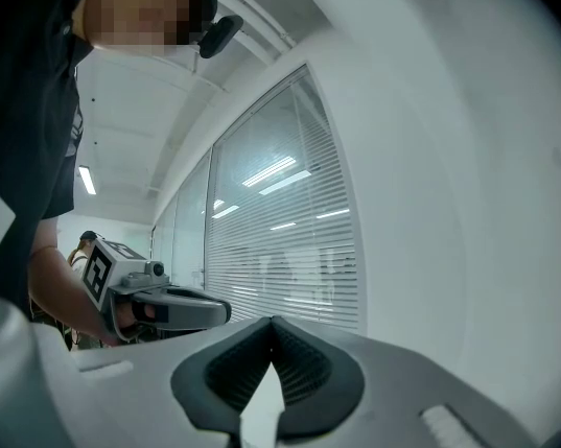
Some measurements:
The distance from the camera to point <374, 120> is 0.483 metres.
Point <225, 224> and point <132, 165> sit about 3.554 metres from each other.
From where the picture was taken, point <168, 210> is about 2.235 metres away.
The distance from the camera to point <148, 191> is 3.583 metres.
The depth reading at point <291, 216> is 0.676 metres.
